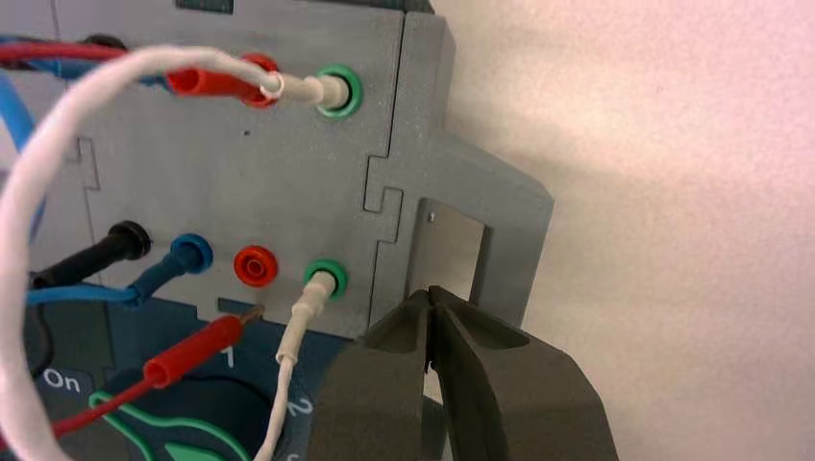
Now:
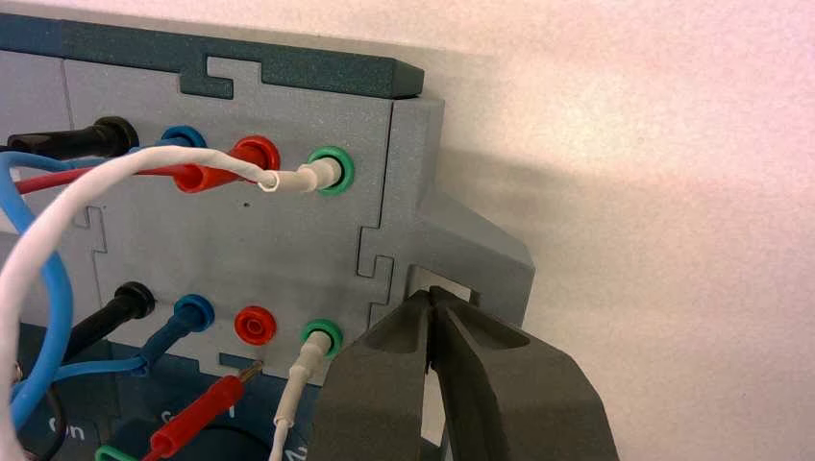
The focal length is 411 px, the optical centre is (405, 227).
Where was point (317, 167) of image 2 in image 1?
[324, 81]
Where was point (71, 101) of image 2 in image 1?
[57, 18]
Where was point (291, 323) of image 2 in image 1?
[294, 264]
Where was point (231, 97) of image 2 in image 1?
[230, 10]
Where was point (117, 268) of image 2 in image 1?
[111, 206]
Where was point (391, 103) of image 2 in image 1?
[403, 16]
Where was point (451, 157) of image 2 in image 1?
[460, 109]
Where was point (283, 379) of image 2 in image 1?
[283, 325]
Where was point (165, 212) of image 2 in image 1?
[161, 144]
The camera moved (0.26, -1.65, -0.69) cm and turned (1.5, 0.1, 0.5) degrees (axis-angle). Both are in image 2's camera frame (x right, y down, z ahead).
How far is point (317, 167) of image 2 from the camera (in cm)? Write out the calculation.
In image 1: (324, 81)
Lens distortion: small
With the camera's turn undone = (324, 81) rotated by (-1.5, -0.1, -0.5) degrees = (323, 94)
Disparity in y = 94 - 167 = -73 px
Pixels from centre = 94 - 227 = -133 px
Depth = (focal length * move down - pixels from centre * move ahead) / disparity = (411 * (-1.65) - (-133) * (-0.69)) / (-73) = (-678.15 - 91.77) / (-73) = -769.92 / (-73) = 10.5 cm
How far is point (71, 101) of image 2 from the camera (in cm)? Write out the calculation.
In image 1: (57, 18)
Lens distortion: small
With the camera's turn undone = (57, 18) rotated by (-1.5, -0.1, -0.5) degrees = (58, 34)
Disparity in y = 34 - 101 = -67 px
Pixels from centre = 34 - 227 = -193 px
Depth = (focal length * move down - pixels from centre * move ahead) / disparity = (411 * (-1.65) - (-193) * (-0.69)) / (-67) = (-678.15 - 133.17) / (-67) = -811.32 / (-67) = 12.1 cm
